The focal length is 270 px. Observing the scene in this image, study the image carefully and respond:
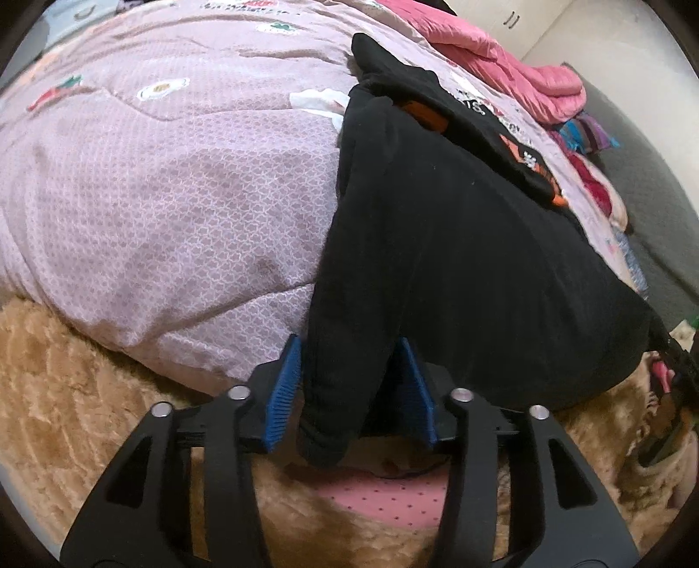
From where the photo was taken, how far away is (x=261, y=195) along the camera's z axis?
4.32 inches

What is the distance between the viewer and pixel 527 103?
2.792ft

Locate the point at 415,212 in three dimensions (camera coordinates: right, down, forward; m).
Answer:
(0.033, -0.033, 0.128)

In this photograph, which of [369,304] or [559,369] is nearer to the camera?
[369,304]

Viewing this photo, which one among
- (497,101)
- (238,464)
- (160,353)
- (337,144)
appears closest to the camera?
(238,464)

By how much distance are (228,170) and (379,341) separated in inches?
3.91

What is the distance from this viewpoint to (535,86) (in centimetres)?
89.6

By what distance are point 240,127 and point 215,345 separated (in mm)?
111

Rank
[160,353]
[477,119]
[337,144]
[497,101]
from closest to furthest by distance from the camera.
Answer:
[160,353], [337,144], [477,119], [497,101]

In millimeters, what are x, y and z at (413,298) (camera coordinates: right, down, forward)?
(29, 9, 118)

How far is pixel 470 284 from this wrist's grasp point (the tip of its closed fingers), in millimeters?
72

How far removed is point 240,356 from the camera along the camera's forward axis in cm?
10.6

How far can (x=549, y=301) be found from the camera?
16.6 cm

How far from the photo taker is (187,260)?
0.312 ft

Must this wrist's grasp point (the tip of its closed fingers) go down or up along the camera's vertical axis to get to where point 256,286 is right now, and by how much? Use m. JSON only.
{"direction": "up", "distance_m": 0.031}

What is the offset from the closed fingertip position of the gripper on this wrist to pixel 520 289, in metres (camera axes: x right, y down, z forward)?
(0.113, -0.027, 0.021)

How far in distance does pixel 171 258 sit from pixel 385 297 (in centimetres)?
9.1

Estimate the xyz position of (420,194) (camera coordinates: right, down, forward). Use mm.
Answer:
(38, -45, 135)

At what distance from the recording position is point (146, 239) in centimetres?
8.7

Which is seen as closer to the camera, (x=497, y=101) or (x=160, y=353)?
(x=160, y=353)

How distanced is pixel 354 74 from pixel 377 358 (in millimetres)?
282

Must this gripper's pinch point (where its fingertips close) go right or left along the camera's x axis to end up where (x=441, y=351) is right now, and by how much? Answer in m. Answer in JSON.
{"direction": "right", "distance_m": 0.044}

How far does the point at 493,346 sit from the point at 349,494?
24.9 cm

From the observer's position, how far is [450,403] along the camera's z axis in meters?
0.070

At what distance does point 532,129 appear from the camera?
2.058ft

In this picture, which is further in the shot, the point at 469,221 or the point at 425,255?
the point at 469,221

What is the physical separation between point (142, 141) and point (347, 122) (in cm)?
11.7
